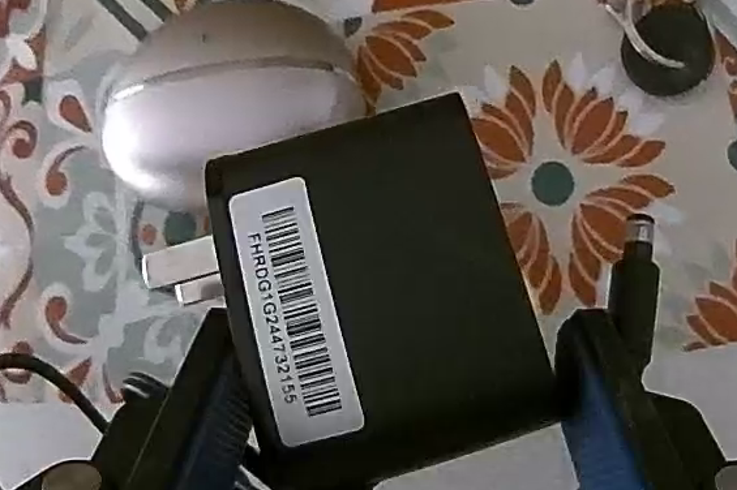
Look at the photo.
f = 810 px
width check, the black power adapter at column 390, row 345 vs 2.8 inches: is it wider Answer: no
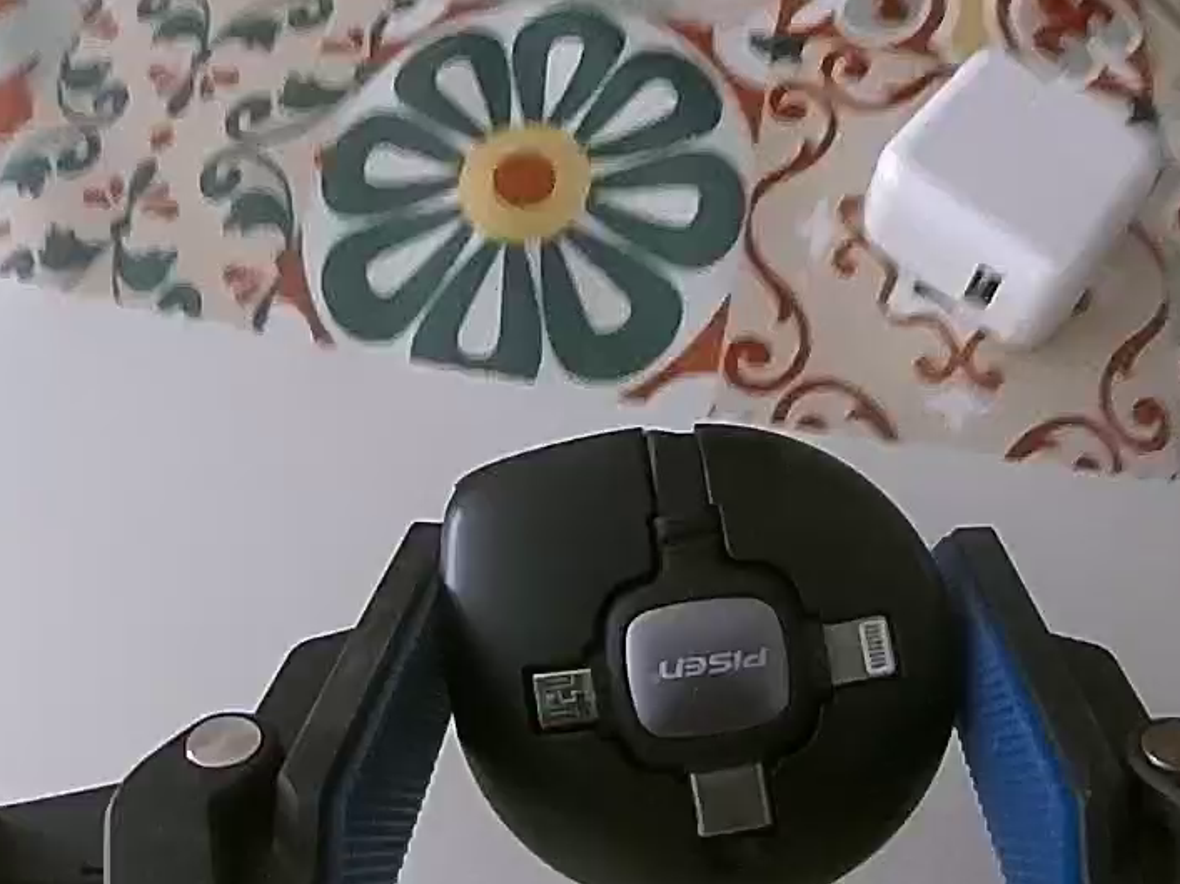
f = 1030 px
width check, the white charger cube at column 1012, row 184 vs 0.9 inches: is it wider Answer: yes
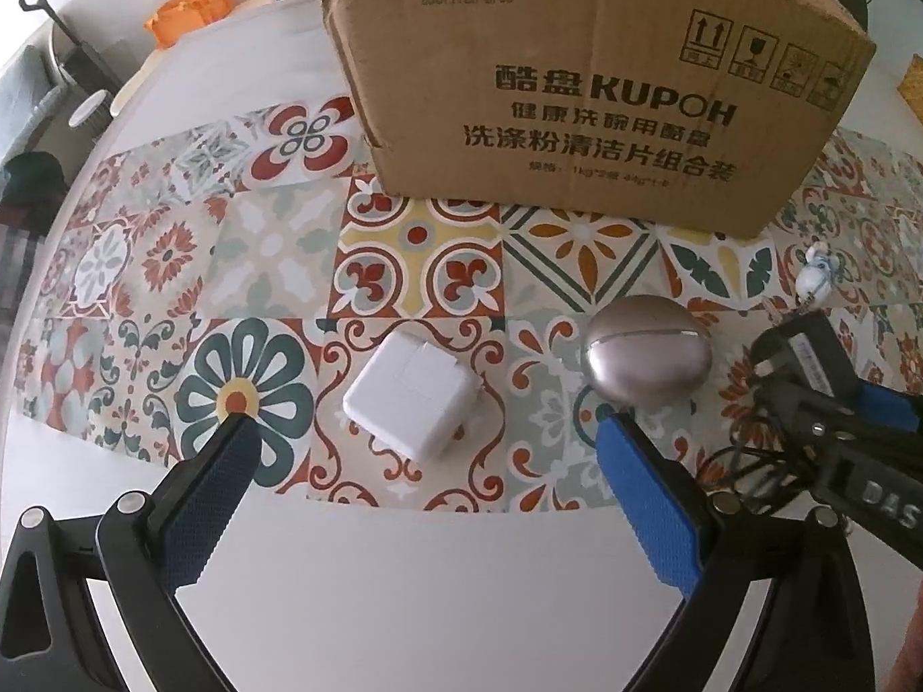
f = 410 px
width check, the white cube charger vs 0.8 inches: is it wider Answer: yes
